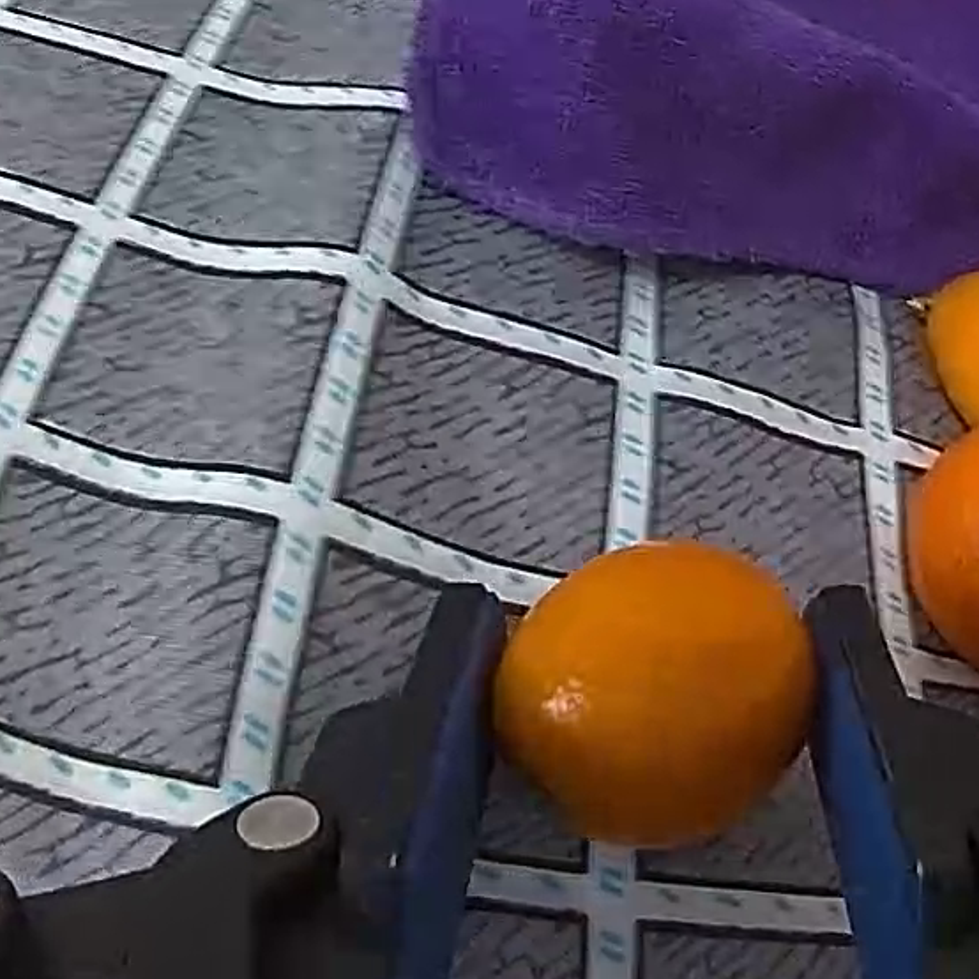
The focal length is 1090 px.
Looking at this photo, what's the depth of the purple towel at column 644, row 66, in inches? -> 6 inches.
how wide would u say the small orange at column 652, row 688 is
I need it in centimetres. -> 3 centimetres.
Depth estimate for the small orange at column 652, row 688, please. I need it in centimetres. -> 10 centimetres.
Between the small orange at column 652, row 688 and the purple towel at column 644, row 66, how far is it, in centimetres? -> 10 centimetres.
